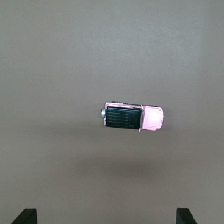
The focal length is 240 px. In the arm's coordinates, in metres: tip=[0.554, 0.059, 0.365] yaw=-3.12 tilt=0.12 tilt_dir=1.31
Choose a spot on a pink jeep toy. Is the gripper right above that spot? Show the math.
Pink jeep toy: at (132, 118)
Going straight down, the gripper lands at: (122, 121)
Gap right in the picture: about 0.021 m
Gap up in the picture: about 0.006 m
Picture right, in the arm's axes = (cos(yaw), sin(yaw)) = (cos(-3.12), sin(-3.12)) = (-1.000, -0.022)
Picture up, in the arm's axes = (-sin(yaw), cos(yaw)) = (0.022, -1.000)
Move = gap right * picture right + gap up * picture up = 0.021 * (-1.000, -0.022) + 0.006 * (0.022, -1.000) = (-0.021, -0.006) m
Target = tip + move = (0.554, 0.059) + (-0.021, -0.006) = (0.533, 0.053) m
Length of the move = sqrt((-0.021)^2 + (-0.006)^2) = 0.022 m
Lined up (within 0.02 m)? 0.022 >= 0.02, so no
